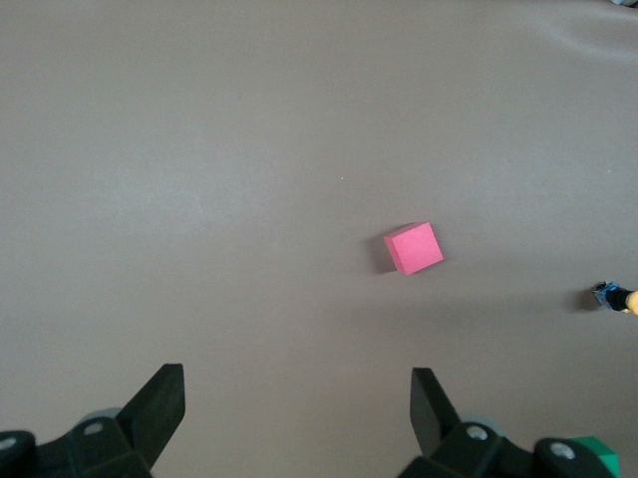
Compute the depth of the spot at <31, 317> in camera coordinates.
(a) 36.9 cm (b) 22.5 cm (c) 60.5 cm (d) 99.3 cm
Answer: (c)
Could you estimate how far the pink cube at <414, 247> is from the camera?
(a) 55.9 cm (b) 104.1 cm (c) 361.4 cm (d) 194.0 cm
Answer: (a)
How far back from the lens is the spot at <140, 284>?
(a) 60.8 cm (b) 122.5 cm (c) 30.2 cm
Answer: (a)
Checking: how far is the spot at <122, 315> from my camera right now?
(a) 87.2 cm (b) 42.6 cm (c) 61.0 cm
Answer: (c)
